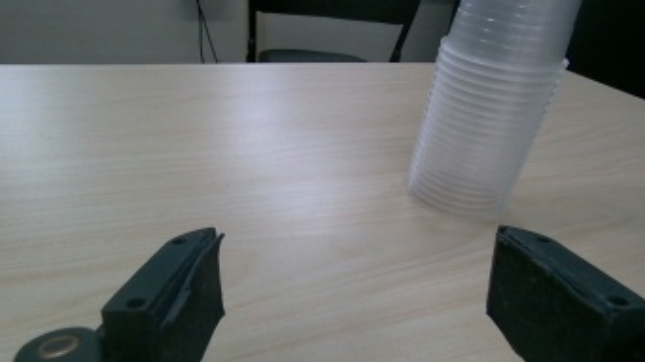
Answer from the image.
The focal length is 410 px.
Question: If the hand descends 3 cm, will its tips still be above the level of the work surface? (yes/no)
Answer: yes

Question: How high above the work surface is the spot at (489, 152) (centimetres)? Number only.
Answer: 4.8

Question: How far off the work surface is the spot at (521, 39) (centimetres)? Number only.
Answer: 10.9

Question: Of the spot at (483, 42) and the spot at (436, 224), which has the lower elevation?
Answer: spot at (436, 224)

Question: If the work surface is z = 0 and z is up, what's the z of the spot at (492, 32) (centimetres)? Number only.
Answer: 11.0

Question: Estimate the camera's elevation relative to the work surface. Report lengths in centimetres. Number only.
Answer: 14.8

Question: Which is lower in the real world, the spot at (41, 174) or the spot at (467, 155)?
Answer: spot at (41, 174)

